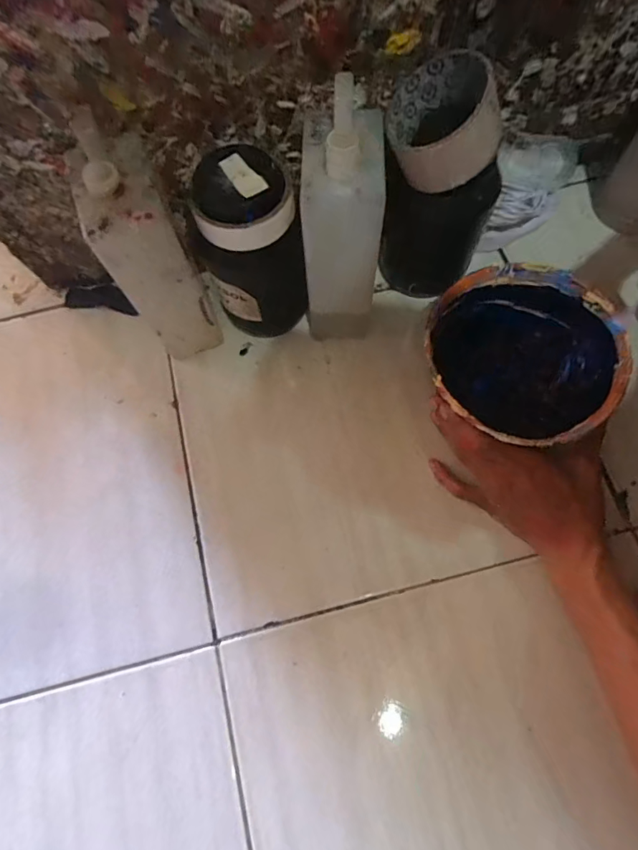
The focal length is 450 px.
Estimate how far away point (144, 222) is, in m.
0.372
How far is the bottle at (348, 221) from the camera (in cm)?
40.7
